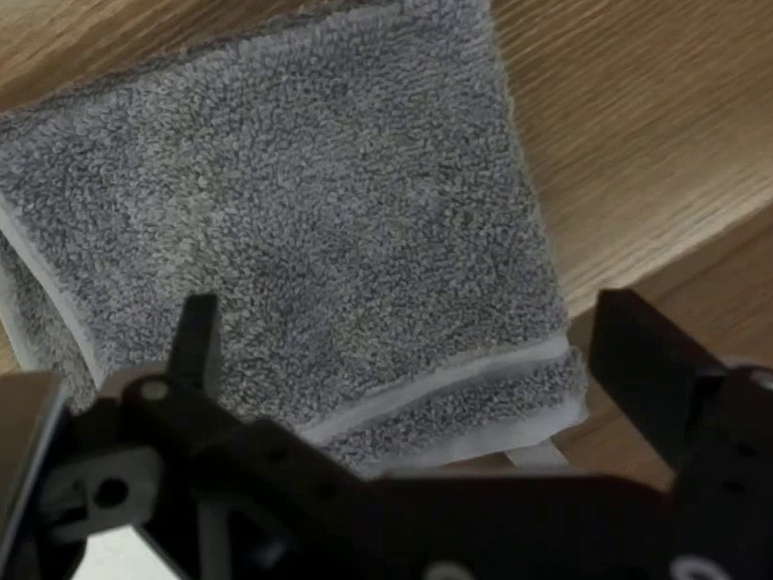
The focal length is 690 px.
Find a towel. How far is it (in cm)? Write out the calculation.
Position in the image: (282, 171)
Edge pixels: (6, 329), (533, 193)
Size in the image = √((533 - 6)² + (329 - 193)²) = 544 px
Physical size ≈ 19.5 cm
Depth = focal length · physical size / size in the image = 690 · 19.5 / 544 = 24.7 cm
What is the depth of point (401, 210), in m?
0.238
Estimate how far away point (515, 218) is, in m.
0.243
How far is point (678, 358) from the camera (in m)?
0.128
